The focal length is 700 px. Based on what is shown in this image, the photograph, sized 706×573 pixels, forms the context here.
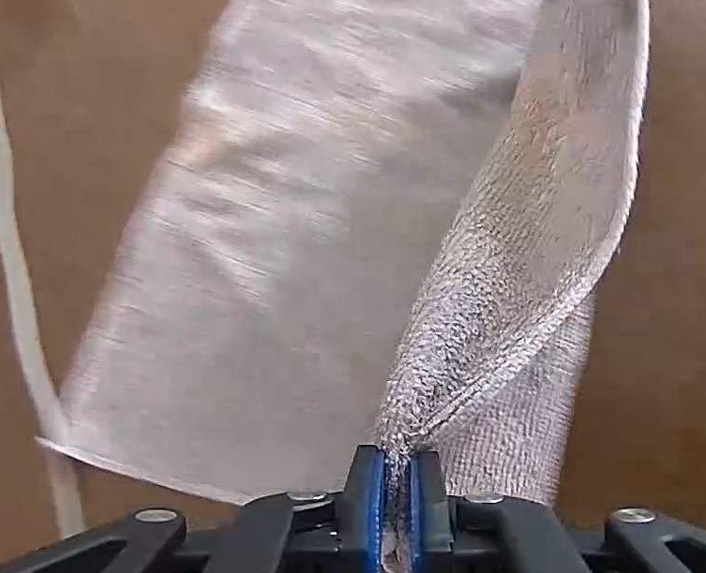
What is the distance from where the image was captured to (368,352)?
25.9cm

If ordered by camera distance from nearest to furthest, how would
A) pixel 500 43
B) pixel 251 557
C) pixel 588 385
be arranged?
pixel 251 557 → pixel 588 385 → pixel 500 43

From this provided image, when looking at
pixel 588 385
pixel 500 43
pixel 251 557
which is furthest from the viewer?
pixel 500 43

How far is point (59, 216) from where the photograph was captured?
31.2cm

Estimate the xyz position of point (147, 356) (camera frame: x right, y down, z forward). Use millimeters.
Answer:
(-83, 28, 276)

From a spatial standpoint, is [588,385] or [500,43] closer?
[588,385]

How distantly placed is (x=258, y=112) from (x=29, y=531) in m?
0.206

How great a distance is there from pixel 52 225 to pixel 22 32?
14.8cm

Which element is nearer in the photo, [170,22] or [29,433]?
[29,433]

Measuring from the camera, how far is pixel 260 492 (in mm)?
248

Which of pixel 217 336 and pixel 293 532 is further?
pixel 217 336

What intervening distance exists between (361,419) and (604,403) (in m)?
0.087

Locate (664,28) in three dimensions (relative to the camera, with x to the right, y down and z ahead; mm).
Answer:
(140, -119, 286)

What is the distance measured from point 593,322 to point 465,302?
0.308ft

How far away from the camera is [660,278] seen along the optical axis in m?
0.247

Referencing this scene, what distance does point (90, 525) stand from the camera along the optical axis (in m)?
0.256

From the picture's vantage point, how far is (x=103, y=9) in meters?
0.360

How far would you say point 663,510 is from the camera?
0.712 ft

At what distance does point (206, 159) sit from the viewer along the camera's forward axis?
0.304m

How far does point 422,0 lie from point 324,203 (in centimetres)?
11.4

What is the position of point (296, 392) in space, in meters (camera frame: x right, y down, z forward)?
(-0.021, 0.039, 0.259)

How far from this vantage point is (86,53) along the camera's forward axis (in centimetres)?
34.9

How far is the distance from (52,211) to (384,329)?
0.561ft
